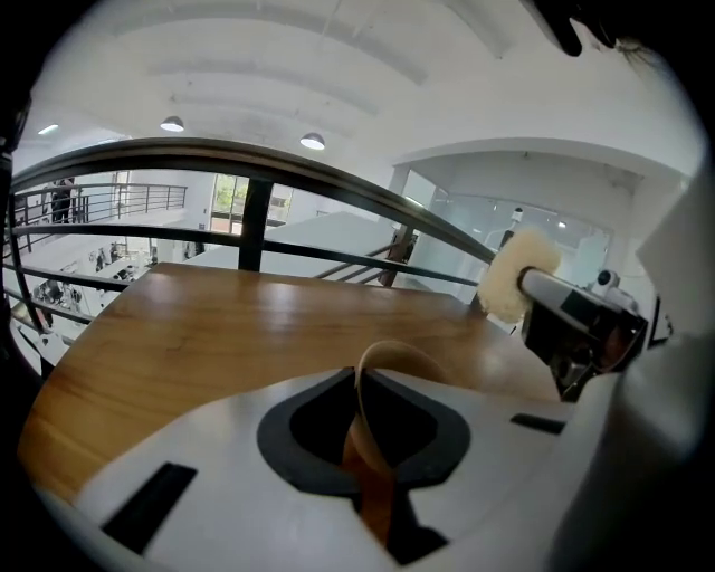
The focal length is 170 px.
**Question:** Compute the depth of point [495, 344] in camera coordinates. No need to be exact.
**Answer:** 0.40 m.

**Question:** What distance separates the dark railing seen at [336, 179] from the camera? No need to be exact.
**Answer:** 0.39 m.

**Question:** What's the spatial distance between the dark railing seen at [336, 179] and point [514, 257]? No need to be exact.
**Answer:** 0.42 m.

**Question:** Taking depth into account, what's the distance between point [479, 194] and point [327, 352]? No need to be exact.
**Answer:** 4.56 m.

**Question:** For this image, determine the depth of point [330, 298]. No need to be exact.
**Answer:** 0.36 m.

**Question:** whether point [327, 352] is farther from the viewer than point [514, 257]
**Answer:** Yes.

